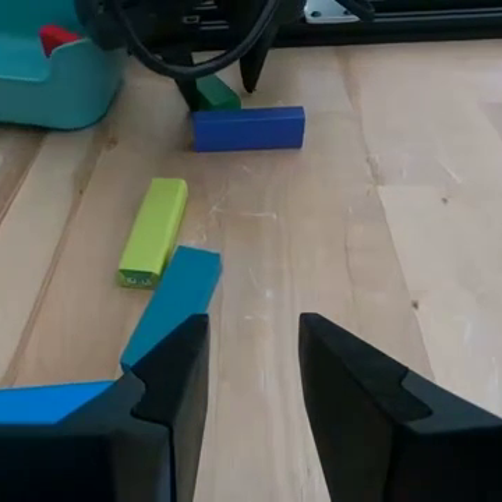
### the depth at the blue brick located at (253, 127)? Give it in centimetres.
About 30.7 centimetres

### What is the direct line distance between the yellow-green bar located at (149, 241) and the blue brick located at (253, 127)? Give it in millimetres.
About 118 millimetres

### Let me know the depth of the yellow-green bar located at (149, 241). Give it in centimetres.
About 24.5 centimetres

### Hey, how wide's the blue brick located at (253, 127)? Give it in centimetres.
About 2.7 centimetres

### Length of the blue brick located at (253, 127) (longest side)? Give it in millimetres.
About 75 millimetres

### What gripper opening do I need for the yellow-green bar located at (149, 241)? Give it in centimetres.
About 2.4 centimetres

